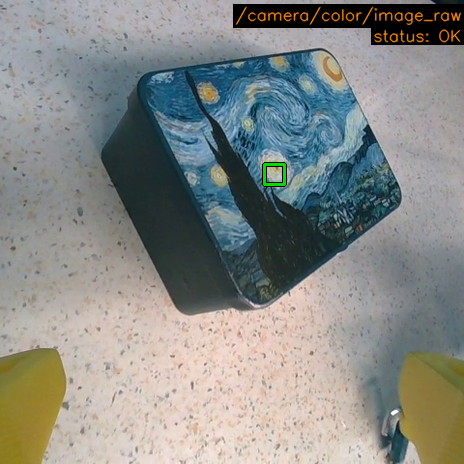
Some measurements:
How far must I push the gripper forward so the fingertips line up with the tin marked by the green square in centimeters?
~13.5 cm.
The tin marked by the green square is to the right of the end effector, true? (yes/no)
Yes.
